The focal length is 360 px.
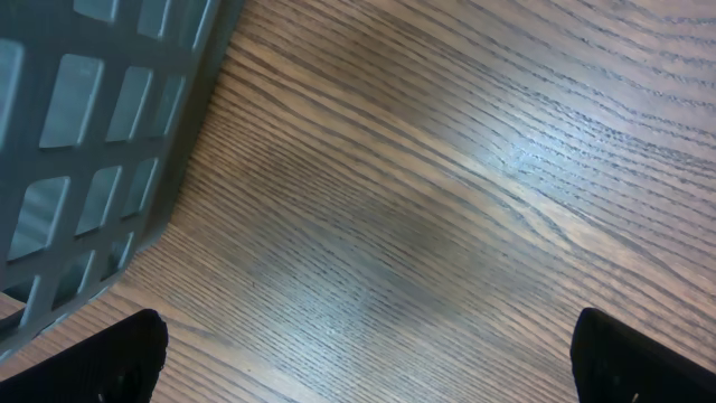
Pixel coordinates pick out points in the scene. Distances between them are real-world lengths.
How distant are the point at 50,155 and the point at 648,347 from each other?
15.3 cm

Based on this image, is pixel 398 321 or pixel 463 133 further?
pixel 398 321

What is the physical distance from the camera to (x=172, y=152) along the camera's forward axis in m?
0.177

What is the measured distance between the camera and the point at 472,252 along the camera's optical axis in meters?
0.186

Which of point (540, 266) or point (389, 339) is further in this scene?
point (389, 339)

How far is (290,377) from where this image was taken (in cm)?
21.7

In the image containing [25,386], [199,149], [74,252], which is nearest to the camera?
[25,386]

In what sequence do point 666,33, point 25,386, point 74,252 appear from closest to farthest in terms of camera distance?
point 25,386 < point 74,252 < point 666,33

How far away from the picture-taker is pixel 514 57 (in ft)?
0.551

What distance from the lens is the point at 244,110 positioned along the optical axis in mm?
193

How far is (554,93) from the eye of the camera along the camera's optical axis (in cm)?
16.8

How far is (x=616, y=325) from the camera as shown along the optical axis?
3.17 inches

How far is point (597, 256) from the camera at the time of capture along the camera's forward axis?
177 millimetres

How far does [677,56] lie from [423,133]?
0.114 meters

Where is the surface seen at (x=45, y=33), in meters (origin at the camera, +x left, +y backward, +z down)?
(0.073, -0.083, -0.039)

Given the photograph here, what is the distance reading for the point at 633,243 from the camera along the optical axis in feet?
0.567

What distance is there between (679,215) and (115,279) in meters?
0.267

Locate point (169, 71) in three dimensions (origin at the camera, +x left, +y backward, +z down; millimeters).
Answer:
(72, -137, -50)

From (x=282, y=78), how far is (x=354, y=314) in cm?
13.2

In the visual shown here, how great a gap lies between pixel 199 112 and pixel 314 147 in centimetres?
6.3

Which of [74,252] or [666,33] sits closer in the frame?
[74,252]

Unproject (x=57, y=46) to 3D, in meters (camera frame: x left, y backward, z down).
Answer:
(0.074, -0.087, -0.038)

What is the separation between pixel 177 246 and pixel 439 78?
0.174m
